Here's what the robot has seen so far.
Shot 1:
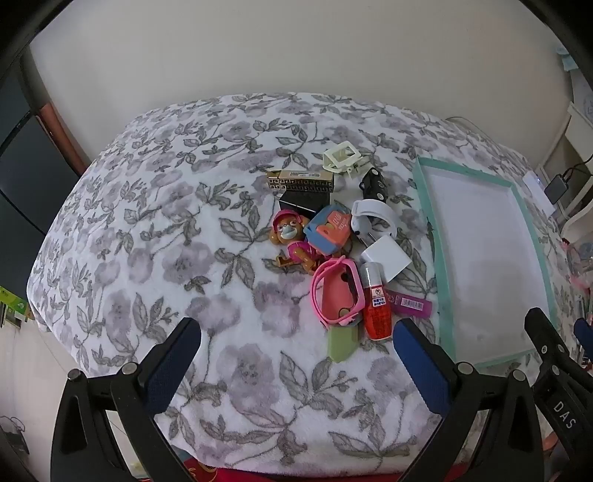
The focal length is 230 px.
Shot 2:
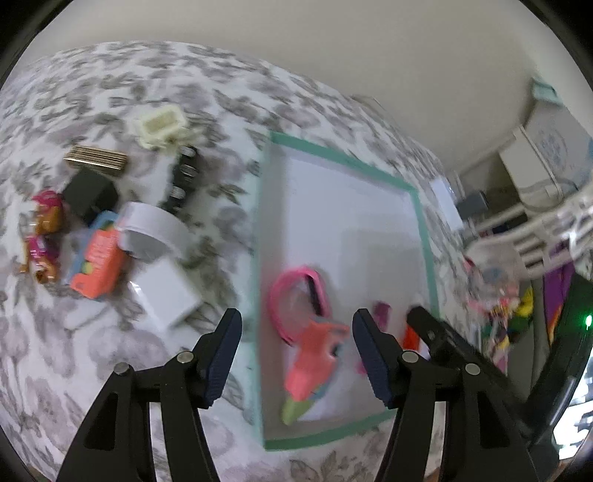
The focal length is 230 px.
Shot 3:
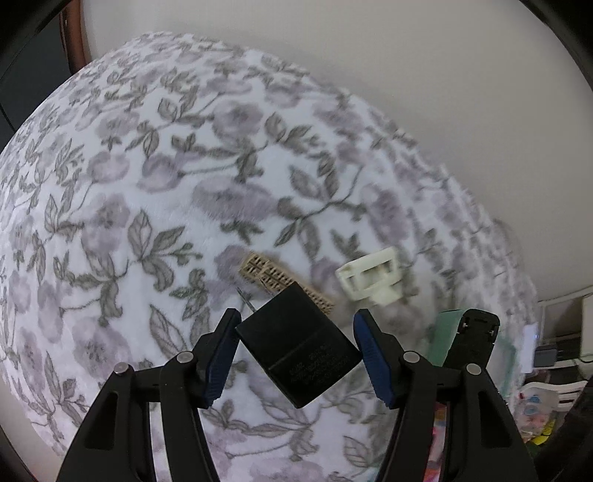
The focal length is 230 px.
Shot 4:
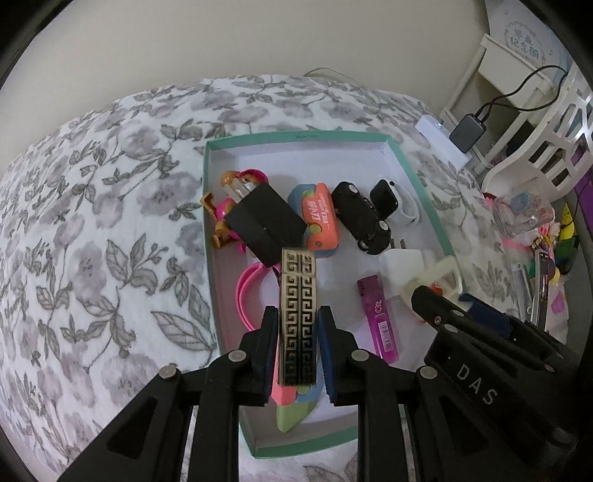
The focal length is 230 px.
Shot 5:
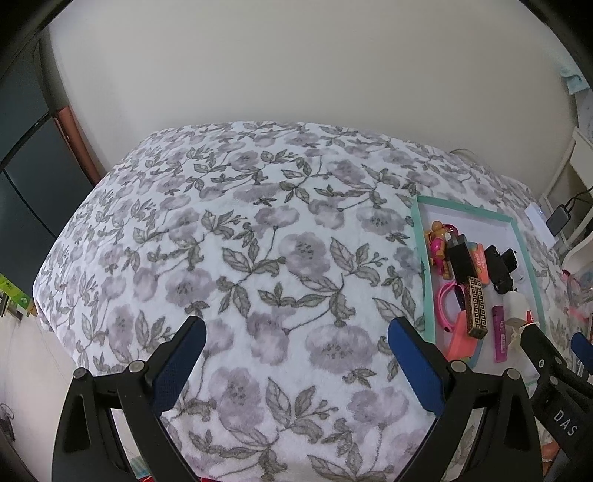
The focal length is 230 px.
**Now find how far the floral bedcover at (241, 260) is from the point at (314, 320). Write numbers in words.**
Thirteen centimetres.

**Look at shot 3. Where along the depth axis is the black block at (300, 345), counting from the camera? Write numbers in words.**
Ten centimetres.

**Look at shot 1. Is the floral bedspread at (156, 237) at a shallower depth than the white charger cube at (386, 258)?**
No.

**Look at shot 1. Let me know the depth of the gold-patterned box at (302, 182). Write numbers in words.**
Twenty-six centimetres.

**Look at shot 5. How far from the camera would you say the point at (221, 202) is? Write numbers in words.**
Thirty-six centimetres.

